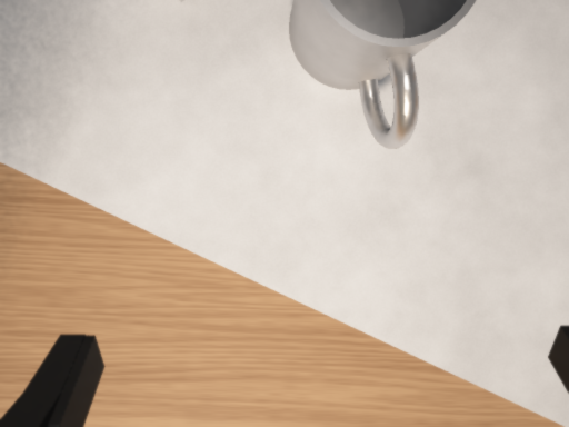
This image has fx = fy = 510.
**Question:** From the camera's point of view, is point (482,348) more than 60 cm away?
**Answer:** No

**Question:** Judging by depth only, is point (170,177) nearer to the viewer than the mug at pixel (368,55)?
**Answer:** No

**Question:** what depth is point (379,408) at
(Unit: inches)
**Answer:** 12.1 in.

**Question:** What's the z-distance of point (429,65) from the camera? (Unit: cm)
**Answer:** I'd estimate 28.9 cm.

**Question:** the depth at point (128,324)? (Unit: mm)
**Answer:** Maybe 294 mm.

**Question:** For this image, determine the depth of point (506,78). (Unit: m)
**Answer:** The camera is 0.292 m from point (506,78).

